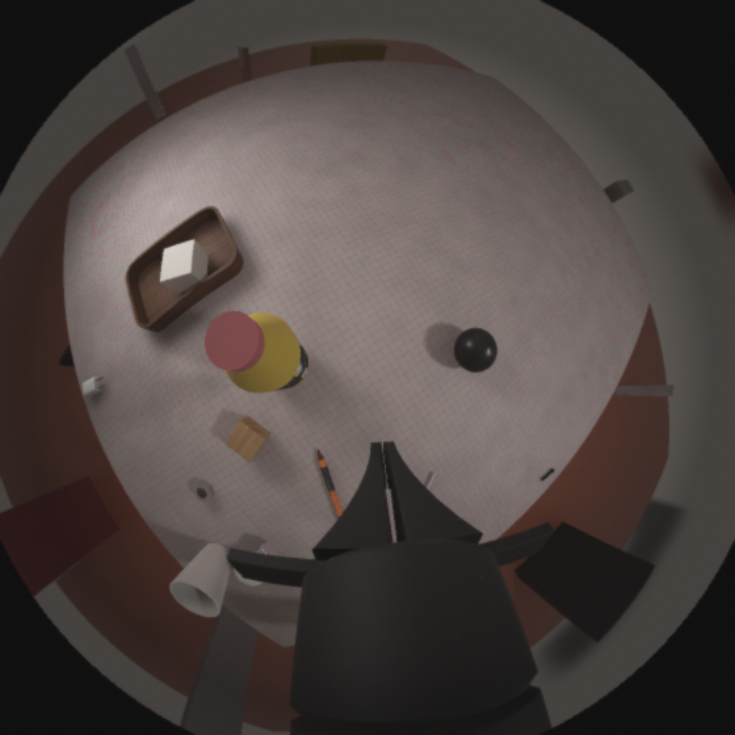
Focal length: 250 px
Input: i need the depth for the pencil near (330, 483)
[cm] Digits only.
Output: 28.3
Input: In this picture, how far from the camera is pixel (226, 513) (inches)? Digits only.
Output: 10.4
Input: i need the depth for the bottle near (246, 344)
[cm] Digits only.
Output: 11.2
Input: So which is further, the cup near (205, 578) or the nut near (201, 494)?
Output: nut
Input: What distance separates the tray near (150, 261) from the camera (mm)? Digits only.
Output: 253
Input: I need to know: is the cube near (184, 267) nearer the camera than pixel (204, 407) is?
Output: Yep
